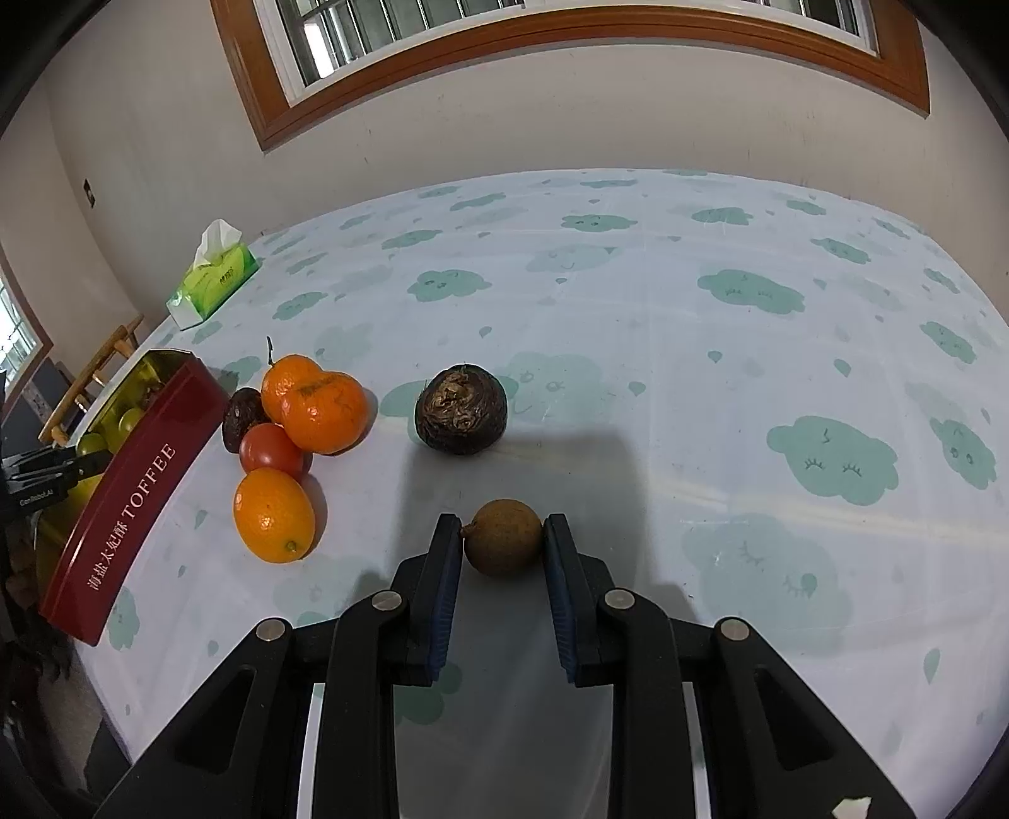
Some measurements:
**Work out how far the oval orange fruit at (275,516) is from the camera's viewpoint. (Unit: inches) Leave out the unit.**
4.9

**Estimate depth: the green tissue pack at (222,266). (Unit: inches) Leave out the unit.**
16.3

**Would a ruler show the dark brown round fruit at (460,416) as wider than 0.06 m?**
no

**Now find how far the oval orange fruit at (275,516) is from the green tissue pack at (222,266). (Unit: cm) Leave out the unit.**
50.4

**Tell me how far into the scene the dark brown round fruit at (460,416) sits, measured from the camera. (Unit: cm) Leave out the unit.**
14.6

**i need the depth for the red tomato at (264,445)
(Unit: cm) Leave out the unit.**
15.4

